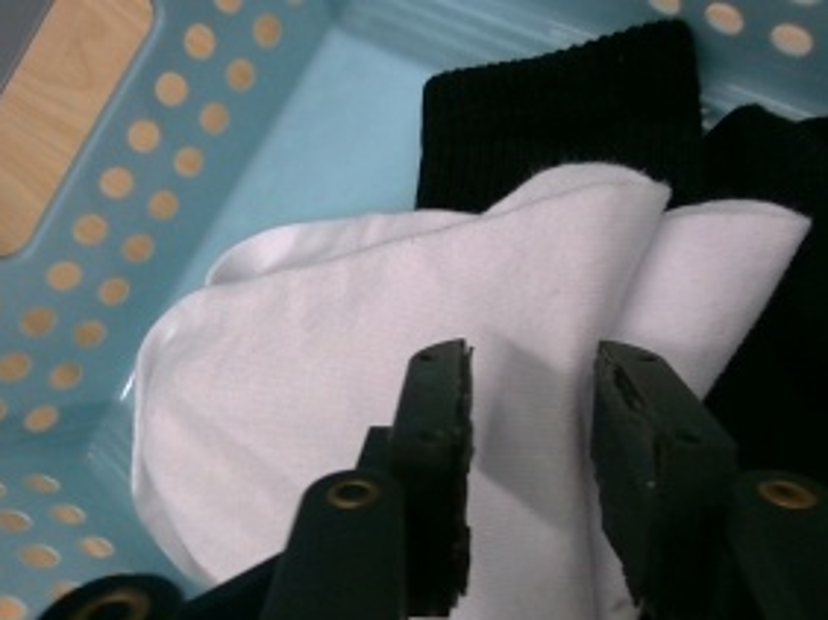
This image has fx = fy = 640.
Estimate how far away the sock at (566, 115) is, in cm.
16.0
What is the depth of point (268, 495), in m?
0.151
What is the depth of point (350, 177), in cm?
19.0
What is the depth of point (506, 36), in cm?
17.7
